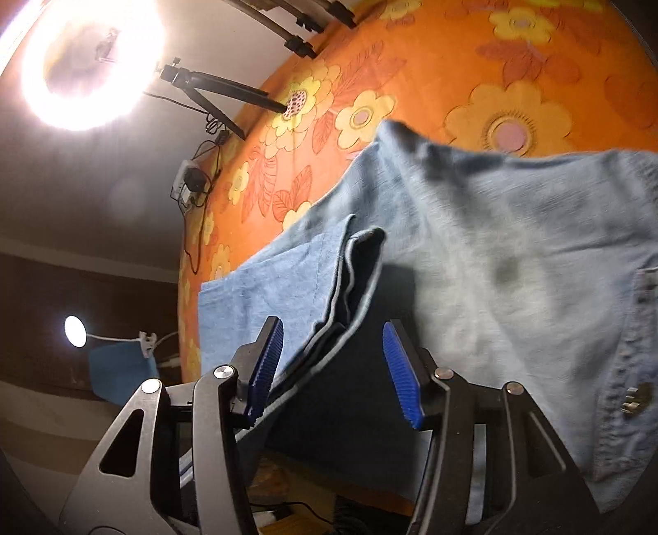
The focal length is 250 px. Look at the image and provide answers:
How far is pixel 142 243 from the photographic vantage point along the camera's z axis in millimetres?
1122

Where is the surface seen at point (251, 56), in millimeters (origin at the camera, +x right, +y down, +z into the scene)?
(-145, -388, 347)

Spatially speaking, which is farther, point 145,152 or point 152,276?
point 152,276

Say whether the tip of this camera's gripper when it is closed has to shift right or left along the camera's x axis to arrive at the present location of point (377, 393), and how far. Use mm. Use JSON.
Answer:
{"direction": "right", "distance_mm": 28}

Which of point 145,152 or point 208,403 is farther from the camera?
point 145,152

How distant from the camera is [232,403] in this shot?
67 mm

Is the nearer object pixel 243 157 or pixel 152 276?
pixel 243 157

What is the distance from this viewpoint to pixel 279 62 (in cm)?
37.2

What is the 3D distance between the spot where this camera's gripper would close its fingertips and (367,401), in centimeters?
5.6

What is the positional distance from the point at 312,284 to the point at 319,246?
0.094 feet

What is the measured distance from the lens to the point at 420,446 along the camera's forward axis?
113 mm

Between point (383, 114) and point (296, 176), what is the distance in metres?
0.12

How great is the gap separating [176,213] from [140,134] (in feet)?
1.51

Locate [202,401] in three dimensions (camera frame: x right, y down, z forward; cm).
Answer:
(-3.7, 4.0, 6.0)

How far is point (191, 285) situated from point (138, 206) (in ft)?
1.83

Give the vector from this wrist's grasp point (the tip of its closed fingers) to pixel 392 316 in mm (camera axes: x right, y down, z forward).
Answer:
(37, -5, 20)

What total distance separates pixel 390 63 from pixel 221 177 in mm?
393

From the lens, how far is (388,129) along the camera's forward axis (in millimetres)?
130

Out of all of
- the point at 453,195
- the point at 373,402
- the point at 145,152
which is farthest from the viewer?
the point at 145,152

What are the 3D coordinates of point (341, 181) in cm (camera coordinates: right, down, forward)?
(0.9, -6.1, 18.4)

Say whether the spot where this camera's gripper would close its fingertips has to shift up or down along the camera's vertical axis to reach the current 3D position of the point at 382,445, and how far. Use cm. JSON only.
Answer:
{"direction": "down", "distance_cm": 7.8}

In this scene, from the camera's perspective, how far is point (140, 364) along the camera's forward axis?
3.067 feet

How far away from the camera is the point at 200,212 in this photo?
54.7 cm

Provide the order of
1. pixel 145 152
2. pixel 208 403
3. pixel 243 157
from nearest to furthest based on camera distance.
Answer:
1. pixel 208 403
2. pixel 243 157
3. pixel 145 152

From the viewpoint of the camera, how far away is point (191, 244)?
0.57m

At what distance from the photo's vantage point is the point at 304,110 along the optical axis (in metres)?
0.28
